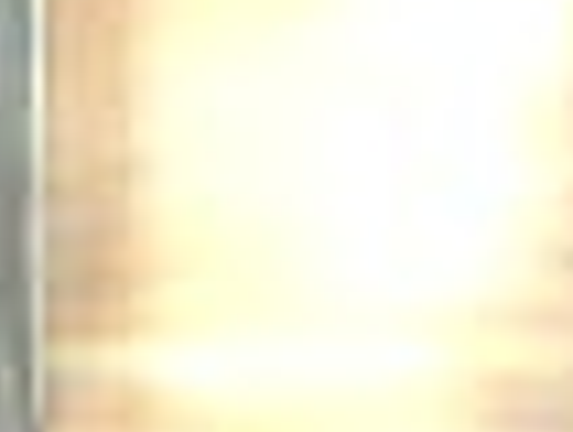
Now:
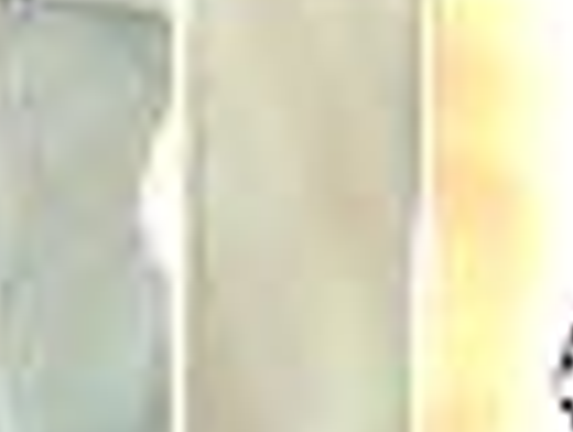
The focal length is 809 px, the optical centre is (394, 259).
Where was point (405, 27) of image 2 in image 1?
out of view
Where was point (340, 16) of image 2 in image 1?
out of view
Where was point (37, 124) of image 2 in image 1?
out of view
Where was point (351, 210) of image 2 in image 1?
out of view
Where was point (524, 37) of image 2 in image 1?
out of view
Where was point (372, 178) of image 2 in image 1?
out of view
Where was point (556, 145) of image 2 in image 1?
out of view
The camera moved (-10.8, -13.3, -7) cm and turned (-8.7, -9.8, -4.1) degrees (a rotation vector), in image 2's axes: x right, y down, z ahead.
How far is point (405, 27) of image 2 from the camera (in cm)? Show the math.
In image 1: out of view, so can't triangulate
Depth by eye ≈ 40.9 cm
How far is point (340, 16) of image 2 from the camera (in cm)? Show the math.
In image 1: out of view, so can't triangulate
Depth by eye ≈ 37.1 cm
